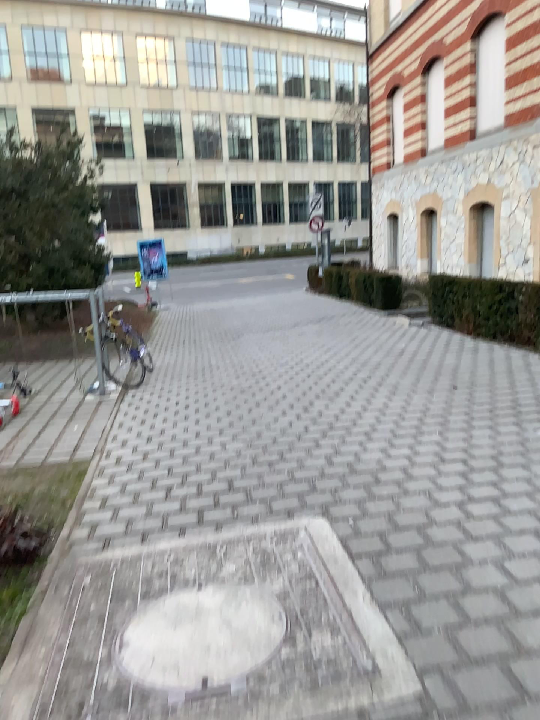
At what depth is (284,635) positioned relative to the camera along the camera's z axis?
224cm

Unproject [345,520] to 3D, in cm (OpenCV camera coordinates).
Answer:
(41, 89, 315)

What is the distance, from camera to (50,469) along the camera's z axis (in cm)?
419

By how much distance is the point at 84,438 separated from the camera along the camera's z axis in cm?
487

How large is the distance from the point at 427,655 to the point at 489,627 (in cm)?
29

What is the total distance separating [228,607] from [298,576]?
35 cm

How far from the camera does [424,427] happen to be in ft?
14.7

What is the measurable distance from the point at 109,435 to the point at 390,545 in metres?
2.84

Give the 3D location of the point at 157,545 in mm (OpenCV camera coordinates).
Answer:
(-568, 988, 3051)

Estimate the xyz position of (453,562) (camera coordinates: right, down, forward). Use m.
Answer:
(0.82, 0.93, 2.65)

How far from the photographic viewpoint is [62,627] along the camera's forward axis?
2412 mm

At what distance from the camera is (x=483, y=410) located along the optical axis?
4.70 metres

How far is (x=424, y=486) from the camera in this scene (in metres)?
3.49

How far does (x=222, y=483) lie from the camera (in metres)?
3.80

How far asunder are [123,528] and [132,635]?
1017 millimetres

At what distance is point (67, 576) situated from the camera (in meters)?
2.82

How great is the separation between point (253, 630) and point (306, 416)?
2768 millimetres
